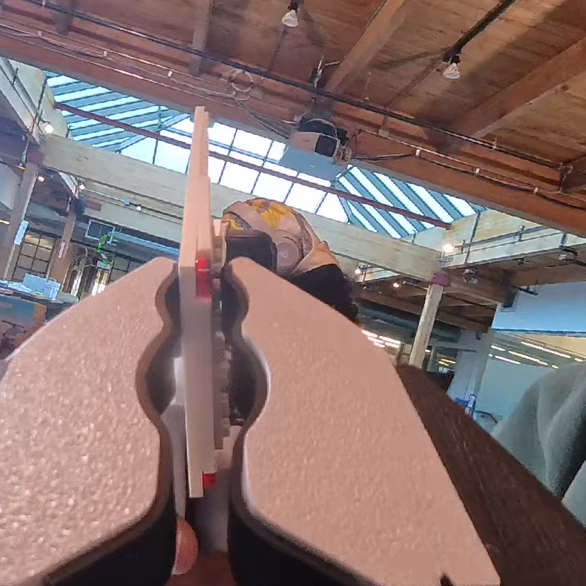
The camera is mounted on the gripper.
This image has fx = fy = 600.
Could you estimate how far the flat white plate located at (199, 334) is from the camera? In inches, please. 5.0in
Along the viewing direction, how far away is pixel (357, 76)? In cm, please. 497.1cm
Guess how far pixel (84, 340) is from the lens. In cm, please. 9.5cm
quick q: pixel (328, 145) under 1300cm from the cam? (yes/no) Yes
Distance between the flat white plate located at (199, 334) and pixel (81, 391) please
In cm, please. 4.4cm
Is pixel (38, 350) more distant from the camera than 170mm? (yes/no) No
